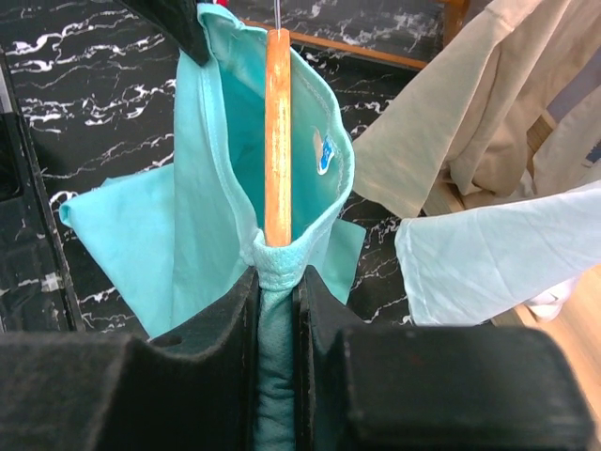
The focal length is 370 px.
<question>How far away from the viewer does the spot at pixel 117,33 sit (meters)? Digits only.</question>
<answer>0.554</answer>
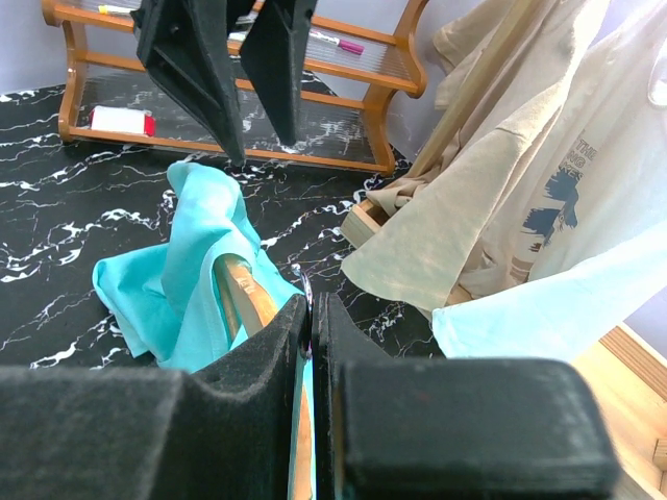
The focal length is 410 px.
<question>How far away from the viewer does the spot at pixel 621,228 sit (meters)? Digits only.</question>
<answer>0.304</answer>
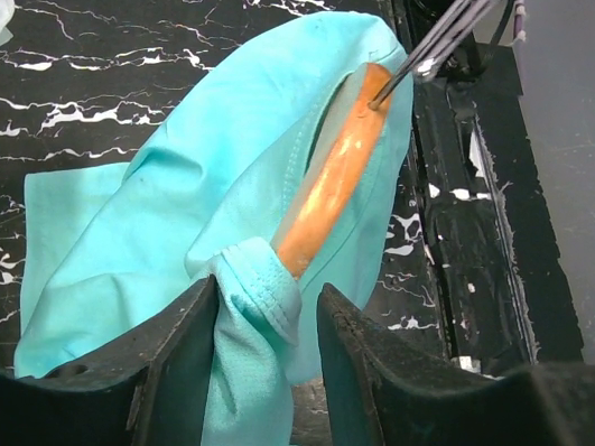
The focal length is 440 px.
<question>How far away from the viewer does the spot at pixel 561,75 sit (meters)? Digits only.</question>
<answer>0.507</answer>
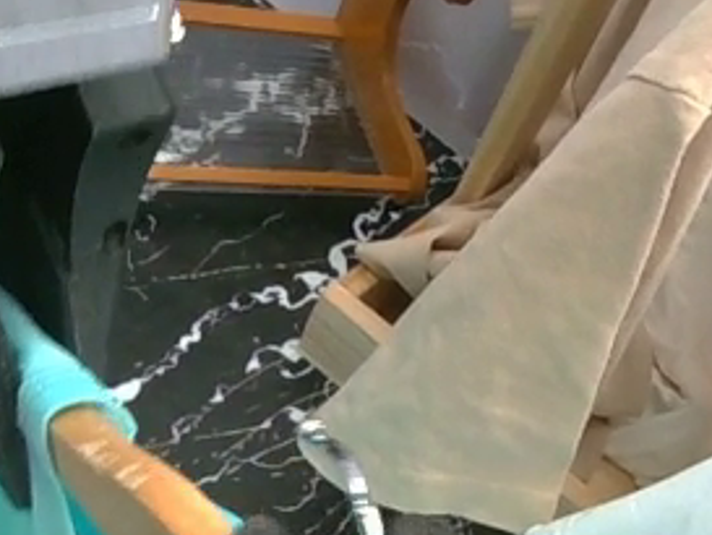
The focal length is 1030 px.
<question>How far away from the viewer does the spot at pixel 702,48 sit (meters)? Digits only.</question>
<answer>0.285</answer>
